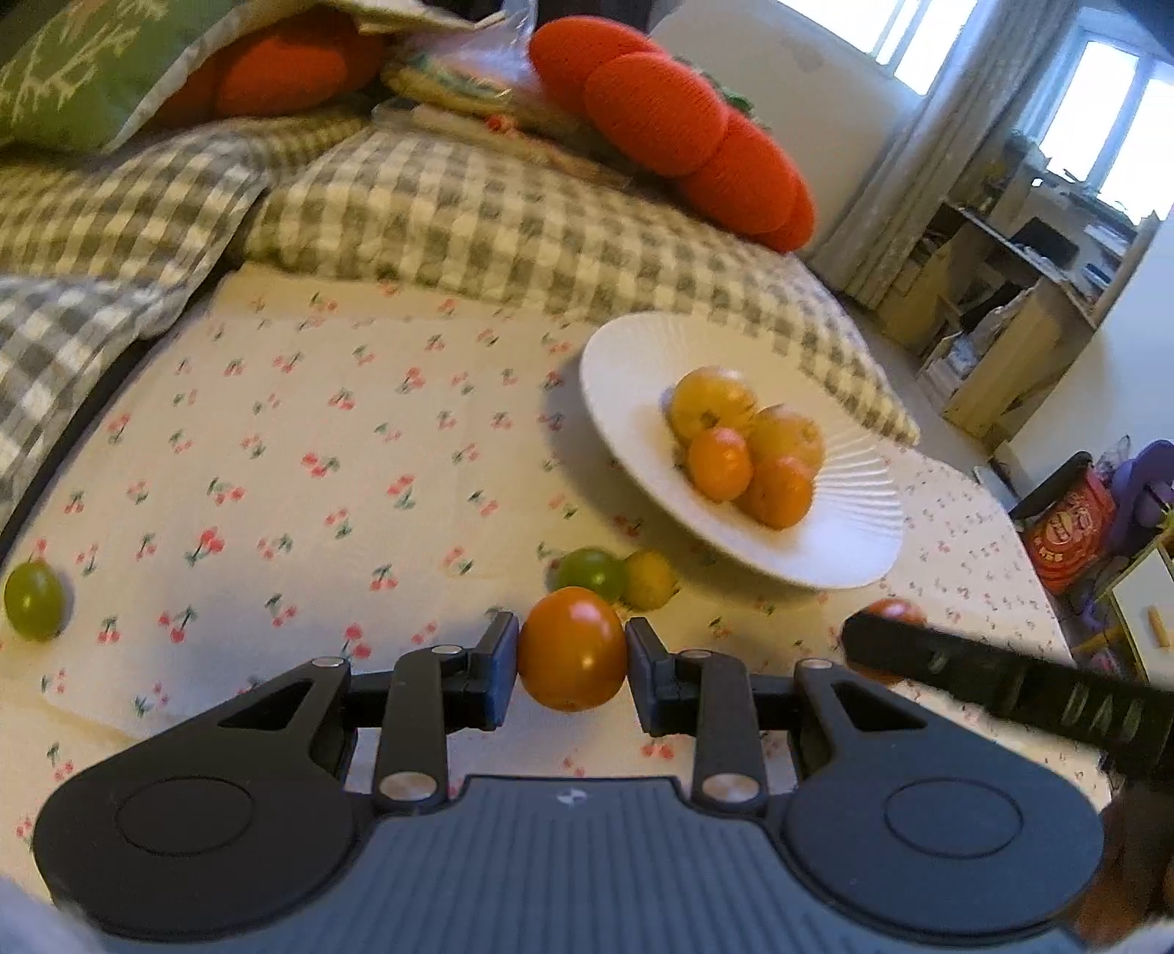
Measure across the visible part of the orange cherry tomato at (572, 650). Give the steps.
Real span ≈ 3.5 cm
Opposite edges: (572, 586), (572, 711)
Apparent span = 711 − 586 = 125 px
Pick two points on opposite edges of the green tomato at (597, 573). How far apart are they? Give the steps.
Real span ≈ 2.9 cm
Opposite edges: (560, 563), (626, 581)
Apparent span = √((626 − 560)² + (581 − 563)²) = 68 px
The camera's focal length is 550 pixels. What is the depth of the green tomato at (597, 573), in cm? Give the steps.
Depth = focal length × real span / apparent span = 550 × 2.9 / 68 = 23.5 cm
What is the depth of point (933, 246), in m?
1.782
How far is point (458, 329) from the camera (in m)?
0.315
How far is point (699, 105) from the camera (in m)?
0.374
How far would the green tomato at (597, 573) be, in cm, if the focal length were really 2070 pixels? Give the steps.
Depth = focal length × real span / apparent span = 2070 × 2.9 / 68 = 88.3 cm
